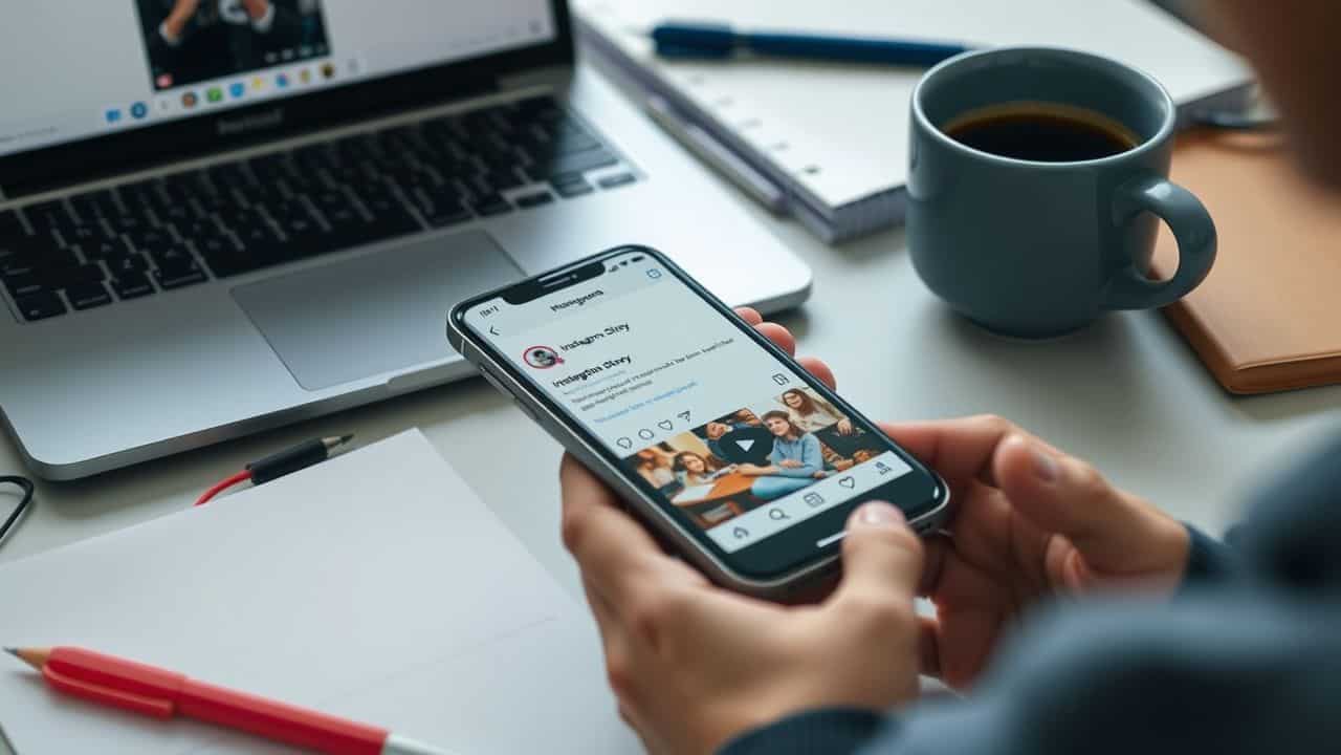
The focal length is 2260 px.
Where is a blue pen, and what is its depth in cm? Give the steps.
Position in the image: (794, 46)
Edges: (652, 38), (966, 51)
Size in the image = sqrt((966 - 652)**2 + (51 - 38)**2) = 314 px
Physical size ~ 13.0 cm
Depth = focal length * physical size / size in the image = 2260 * 13.0 / 314 = 93.6 cm
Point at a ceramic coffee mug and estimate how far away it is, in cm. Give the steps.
Position in the image: (1048, 191)
Edges: (916, 91), (1187, 293)
Size in the image = sqrt((1187 - 916)**2 + (293 - 91)**2) = 338 px
Physical size ~ 11.3 cm
Depth = focal length * physical size / size in the image = 2260 * 11.3 / 338 = 75.6 cm
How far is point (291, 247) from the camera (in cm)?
80.7
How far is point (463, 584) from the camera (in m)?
0.68
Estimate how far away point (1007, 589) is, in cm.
66.6
